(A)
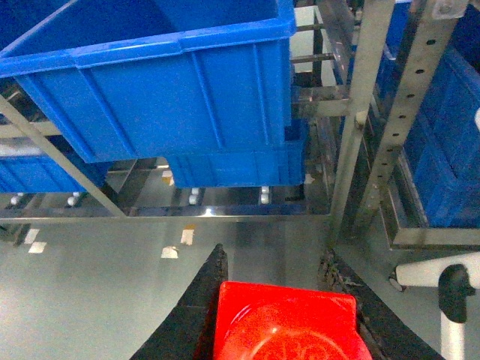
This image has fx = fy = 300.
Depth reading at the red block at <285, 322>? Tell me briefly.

The red block at <285, 322> sits 64 millimeters from the camera.

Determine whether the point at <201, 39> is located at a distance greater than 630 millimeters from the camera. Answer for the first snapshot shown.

no

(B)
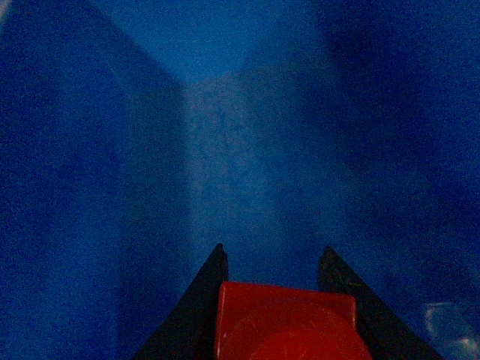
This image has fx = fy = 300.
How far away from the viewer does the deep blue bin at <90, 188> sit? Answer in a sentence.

From the viewpoint of this photo, the deep blue bin at <90, 188> is 268 millimeters away.

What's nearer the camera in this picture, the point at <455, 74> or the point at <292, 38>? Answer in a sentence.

Of the two, the point at <455, 74> and the point at <292, 38>, the one nearest the camera is the point at <455, 74>.

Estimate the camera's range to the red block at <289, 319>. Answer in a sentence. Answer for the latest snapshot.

The distance between the lens and the red block at <289, 319> is 65 millimeters.

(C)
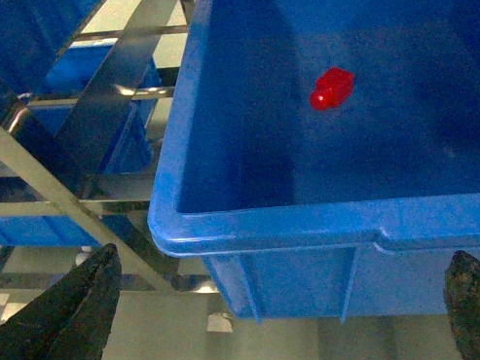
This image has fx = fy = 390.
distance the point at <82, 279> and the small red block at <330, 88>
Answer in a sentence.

The vector from the point at <82, 279> to the small red block at <330, 88> has a length of 454 millimeters.

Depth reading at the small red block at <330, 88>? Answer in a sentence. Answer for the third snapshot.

The small red block at <330, 88> sits 489 millimeters from the camera.

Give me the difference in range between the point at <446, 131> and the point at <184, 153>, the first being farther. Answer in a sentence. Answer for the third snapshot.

With the point at <184, 153> set to zero depth, the point at <446, 131> sits at 215 millimeters.

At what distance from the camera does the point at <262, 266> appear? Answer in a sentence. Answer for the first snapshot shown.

Seen from the camera, the point at <262, 266> lies at a depth of 1019 millimeters.

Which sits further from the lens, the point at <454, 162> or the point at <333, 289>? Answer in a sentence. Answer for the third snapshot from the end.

Between the point at <333, 289> and the point at <454, 162>, the one lying at greater depth is the point at <454, 162>.

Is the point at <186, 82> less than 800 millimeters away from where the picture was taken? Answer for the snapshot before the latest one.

yes

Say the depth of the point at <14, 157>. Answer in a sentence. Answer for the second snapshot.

The camera sees the point at <14, 157> at a depth of 189 millimeters.

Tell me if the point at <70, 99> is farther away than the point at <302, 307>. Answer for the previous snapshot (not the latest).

yes

